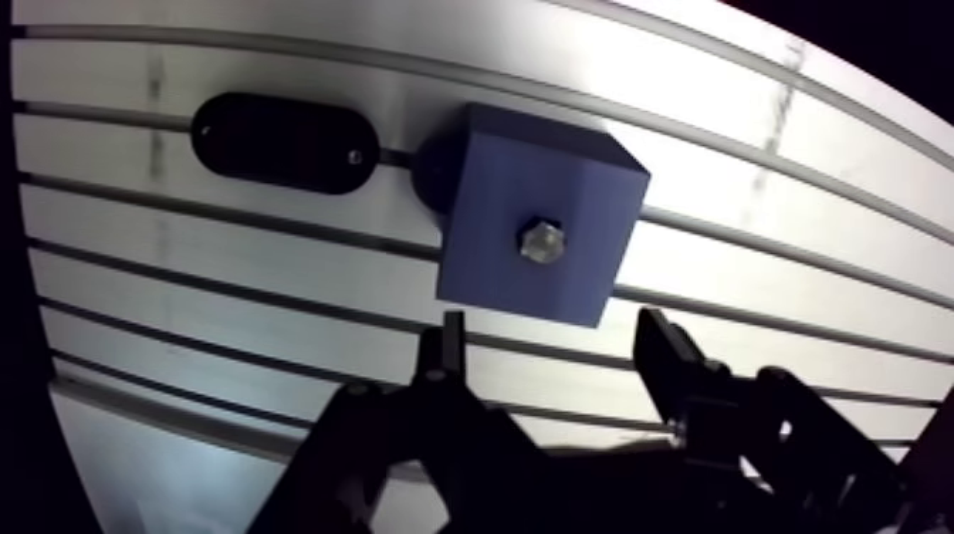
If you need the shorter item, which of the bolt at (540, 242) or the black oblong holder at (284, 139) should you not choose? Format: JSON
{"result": "the black oblong holder"}
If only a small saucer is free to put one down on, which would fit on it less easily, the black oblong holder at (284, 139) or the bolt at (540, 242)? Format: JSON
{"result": "the black oblong holder"}
